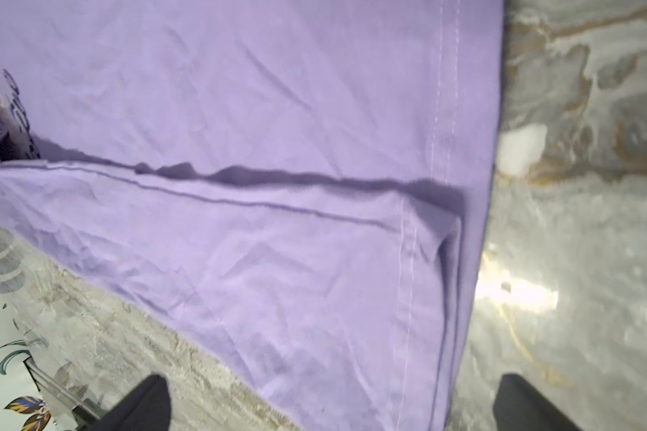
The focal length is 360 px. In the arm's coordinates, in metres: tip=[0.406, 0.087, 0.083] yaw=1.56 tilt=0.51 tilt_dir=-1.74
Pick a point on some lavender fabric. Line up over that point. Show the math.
Lavender fabric: pixel (199, 60)
Going straight down, the gripper lands at: (425, 255)
Offset right in the image ~ -0.123 m
Offset up in the image ~ 0.070 m
Image right, in the arm's axes = (cos(yaw), sin(yaw)) = (cos(1.56), sin(1.56)) = (0.011, 1.000)
Image up, in the arm's axes = (-sin(yaw), cos(yaw)) = (-1.000, 0.011)
Move = offset right * image right + offset up * image up = -0.123 * (0.011, 1.000) + 0.070 * (-1.000, 0.011) = (-0.071, -0.122) m
Goal = tip + move = (0.406, 0.087) + (-0.071, -0.122) = (0.335, -0.035) m
Distance to move = sqrt((-0.071)**2 + (-0.122)**2) = 0.141 m
Lined up to begin with (within 0.02 m)? 0.141 >= 0.02, so no
